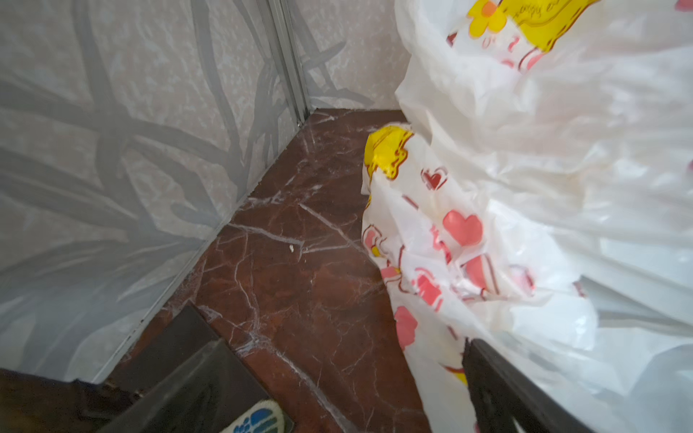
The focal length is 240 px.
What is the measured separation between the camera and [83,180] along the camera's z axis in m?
0.226

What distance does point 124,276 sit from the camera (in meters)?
0.266

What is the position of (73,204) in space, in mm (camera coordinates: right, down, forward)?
(-249, -9, 222)

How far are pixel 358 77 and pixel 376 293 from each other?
0.368m

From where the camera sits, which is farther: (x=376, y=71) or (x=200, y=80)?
(x=376, y=71)

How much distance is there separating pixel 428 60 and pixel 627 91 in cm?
11.7

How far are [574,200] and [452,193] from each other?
53 millimetres

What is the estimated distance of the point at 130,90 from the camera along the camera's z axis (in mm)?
247

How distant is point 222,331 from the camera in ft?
0.682

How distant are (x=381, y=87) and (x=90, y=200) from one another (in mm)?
417

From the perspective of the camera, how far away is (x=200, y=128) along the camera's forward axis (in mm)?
320

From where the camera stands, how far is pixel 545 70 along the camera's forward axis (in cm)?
12.6

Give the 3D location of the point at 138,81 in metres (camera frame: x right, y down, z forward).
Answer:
(-0.214, -0.131, 0.251)

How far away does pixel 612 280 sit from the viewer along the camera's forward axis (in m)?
0.111

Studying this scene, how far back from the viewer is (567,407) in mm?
107

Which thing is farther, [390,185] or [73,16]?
[73,16]

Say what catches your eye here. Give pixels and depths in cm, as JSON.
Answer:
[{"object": "white bags", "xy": [525, 188], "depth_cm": 12.5}]

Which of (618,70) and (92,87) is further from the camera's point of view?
(92,87)
